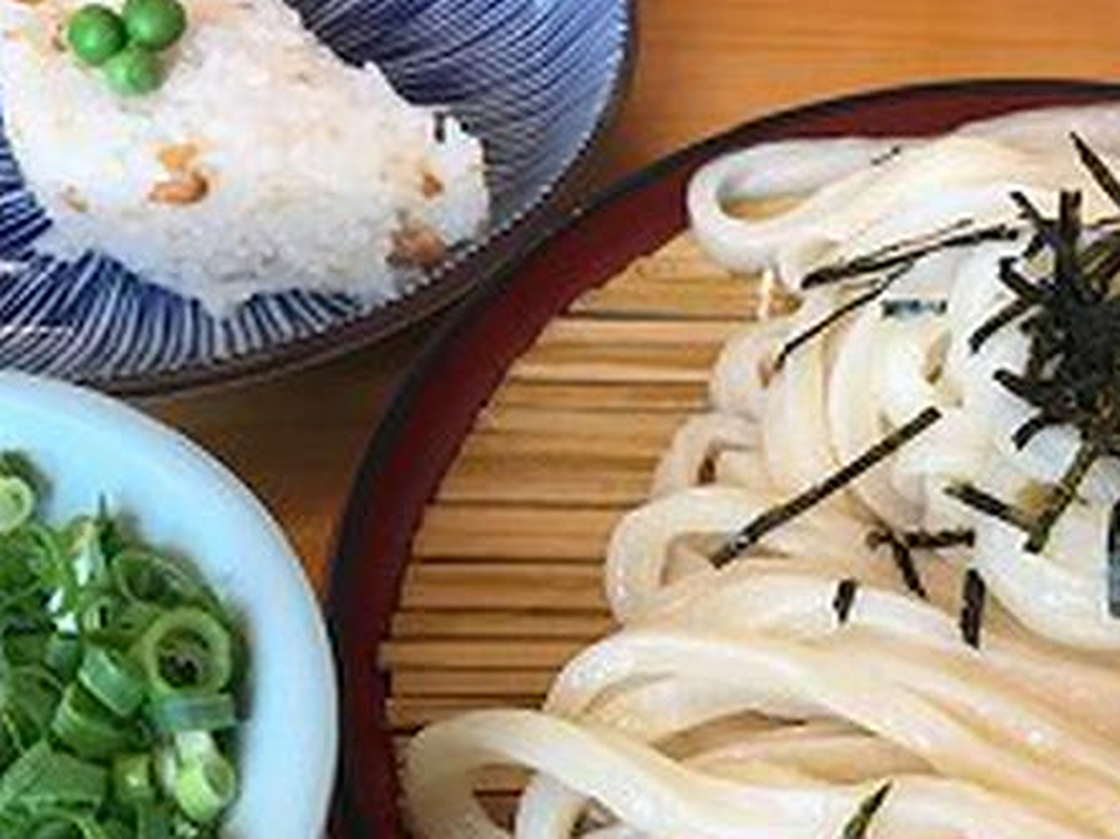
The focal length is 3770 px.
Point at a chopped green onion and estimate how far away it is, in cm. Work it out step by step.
Location: (185, 653)
Edge pixels: (132, 653), (231, 653)
Apparent size = 231 − 132 = 99 px
True size ≈ 1.3 cm
Depth = focal length × true size ÷ apparent size = 3770 × 1.3 ÷ 99 = 49.5 cm
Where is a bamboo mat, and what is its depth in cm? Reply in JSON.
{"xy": [549, 519], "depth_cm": 57.7}
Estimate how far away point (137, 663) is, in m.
0.484
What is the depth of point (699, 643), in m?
0.516
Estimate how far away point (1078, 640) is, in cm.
50.8
